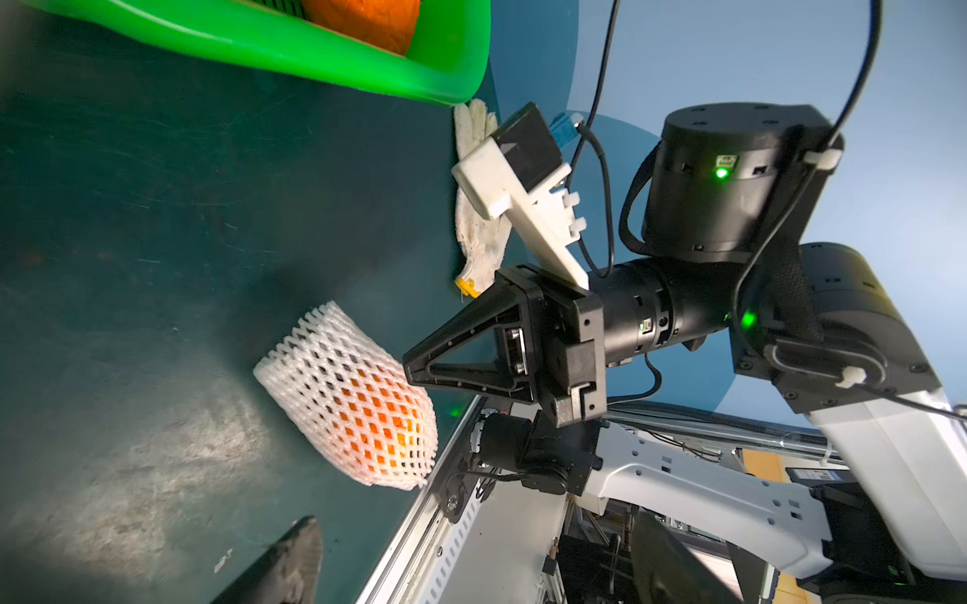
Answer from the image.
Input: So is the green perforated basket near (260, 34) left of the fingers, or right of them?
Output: left
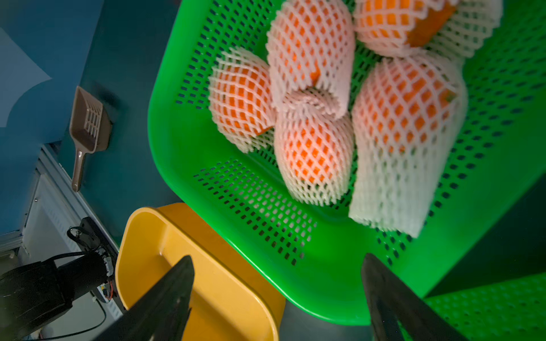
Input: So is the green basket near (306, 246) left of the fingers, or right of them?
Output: right
